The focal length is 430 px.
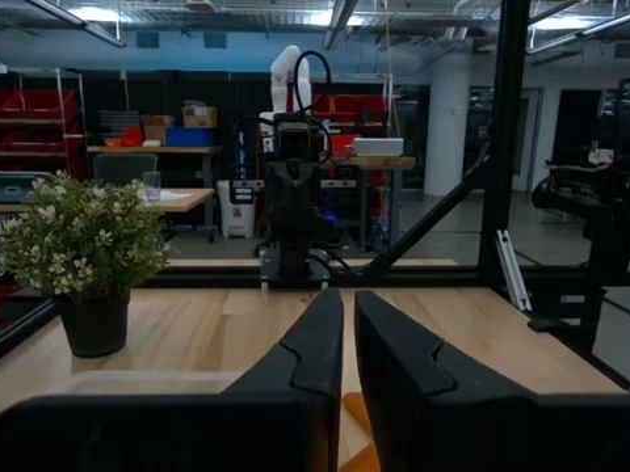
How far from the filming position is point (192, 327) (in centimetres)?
62.4

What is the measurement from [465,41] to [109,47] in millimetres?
4310

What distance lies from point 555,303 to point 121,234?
76.3 cm

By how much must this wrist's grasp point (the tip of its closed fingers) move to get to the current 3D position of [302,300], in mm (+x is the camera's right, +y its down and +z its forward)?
(-30, 92, 621)

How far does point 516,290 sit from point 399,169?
191.4 cm

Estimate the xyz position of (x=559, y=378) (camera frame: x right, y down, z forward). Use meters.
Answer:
(0.288, 0.167, 0.497)

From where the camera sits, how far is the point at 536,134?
17.909ft

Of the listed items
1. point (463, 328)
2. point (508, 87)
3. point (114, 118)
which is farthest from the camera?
point (114, 118)

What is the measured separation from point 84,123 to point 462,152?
4576mm

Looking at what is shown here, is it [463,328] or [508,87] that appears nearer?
[463,328]

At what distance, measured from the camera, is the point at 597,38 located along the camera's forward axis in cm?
519.1

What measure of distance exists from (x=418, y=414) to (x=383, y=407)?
20 mm

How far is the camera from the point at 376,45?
205.69 inches

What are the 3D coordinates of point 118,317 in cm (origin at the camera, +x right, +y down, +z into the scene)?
(-24.9, 10.4, 53.2)

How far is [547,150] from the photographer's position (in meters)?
5.474

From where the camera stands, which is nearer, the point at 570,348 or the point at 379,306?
the point at 379,306

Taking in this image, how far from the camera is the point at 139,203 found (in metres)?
0.517

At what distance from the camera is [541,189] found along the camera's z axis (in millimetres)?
1042

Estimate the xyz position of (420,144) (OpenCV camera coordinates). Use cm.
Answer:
(132.7, -114.6, 536.1)

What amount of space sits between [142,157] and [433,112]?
12.176 feet

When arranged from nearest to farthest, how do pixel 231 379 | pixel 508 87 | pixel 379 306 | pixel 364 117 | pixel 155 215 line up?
pixel 379 306 < pixel 231 379 < pixel 155 215 < pixel 508 87 < pixel 364 117

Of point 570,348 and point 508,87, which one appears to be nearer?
point 570,348

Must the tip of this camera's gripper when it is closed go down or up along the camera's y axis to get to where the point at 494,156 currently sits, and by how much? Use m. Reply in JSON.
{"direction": "up", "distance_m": 0.160}

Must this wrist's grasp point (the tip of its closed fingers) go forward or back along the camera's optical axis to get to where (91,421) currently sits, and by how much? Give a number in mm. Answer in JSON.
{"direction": "back", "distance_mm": 75}

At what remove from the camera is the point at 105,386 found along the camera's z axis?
43.4 centimetres

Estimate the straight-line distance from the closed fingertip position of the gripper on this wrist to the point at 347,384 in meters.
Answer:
0.367

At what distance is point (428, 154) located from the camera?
5373 millimetres
